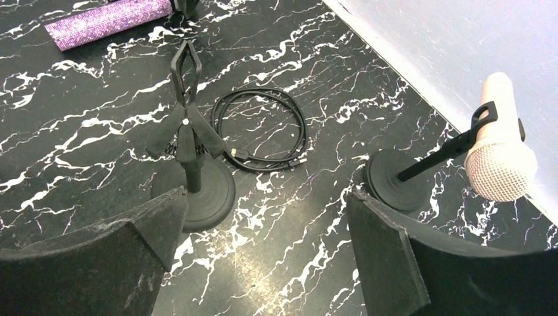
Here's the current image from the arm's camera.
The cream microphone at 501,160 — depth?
around 8.9 in
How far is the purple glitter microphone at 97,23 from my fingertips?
around 17.4 in
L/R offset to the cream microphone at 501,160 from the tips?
right 7.3 in
